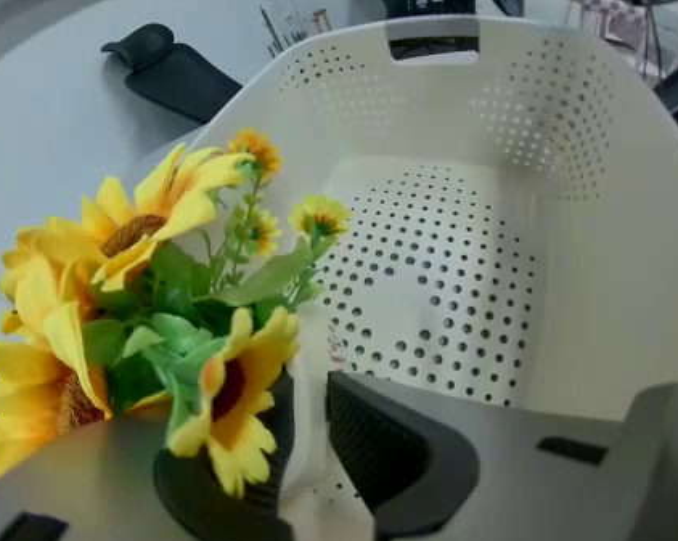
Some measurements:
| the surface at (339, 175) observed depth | 0.263 meters |
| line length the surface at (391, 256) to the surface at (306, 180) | 0.115 meters |
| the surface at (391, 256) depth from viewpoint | 0.209 meters |
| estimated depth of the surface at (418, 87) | 0.176 meters |
